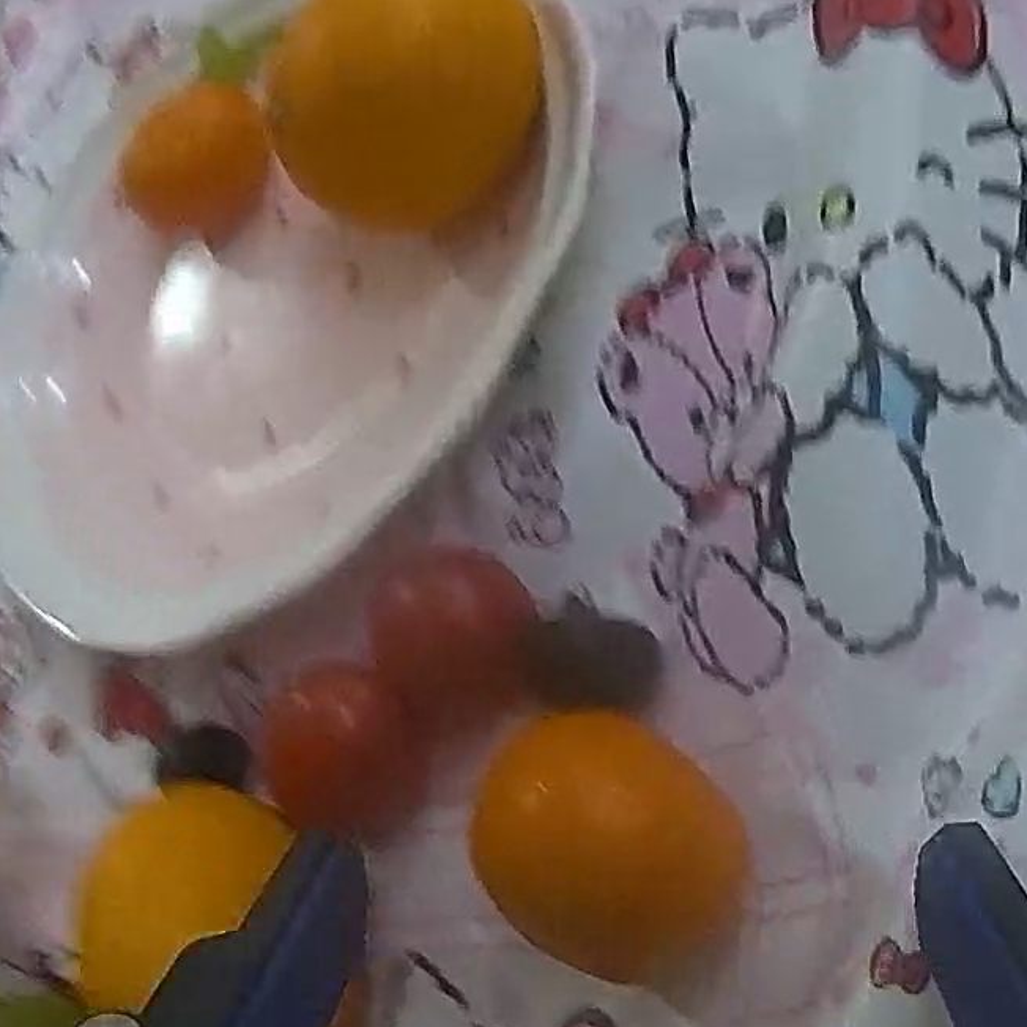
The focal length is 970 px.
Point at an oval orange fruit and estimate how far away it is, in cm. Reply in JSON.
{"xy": [605, 846], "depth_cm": 13.1}
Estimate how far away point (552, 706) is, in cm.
16.0
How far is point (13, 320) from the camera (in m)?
0.240
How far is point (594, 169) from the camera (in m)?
0.187
